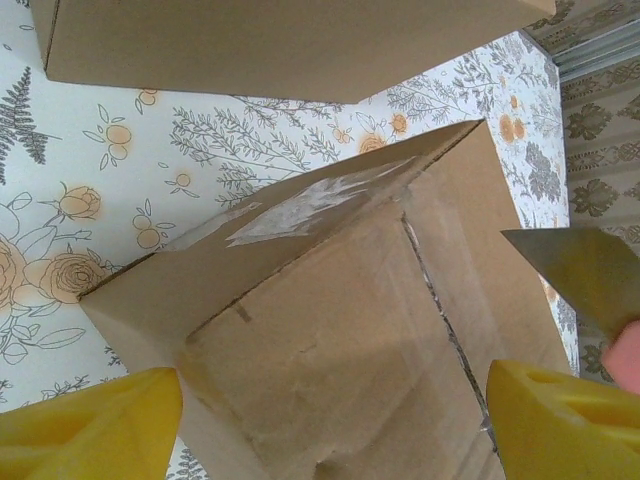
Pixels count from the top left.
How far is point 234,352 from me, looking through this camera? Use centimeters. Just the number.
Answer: 8.0
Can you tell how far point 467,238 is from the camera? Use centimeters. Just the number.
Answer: 13.3
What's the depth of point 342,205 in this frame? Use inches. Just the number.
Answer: 4.6
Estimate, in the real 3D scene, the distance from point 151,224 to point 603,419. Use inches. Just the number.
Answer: 8.8
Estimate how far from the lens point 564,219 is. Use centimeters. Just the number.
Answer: 64.6
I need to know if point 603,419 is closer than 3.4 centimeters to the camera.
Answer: No.
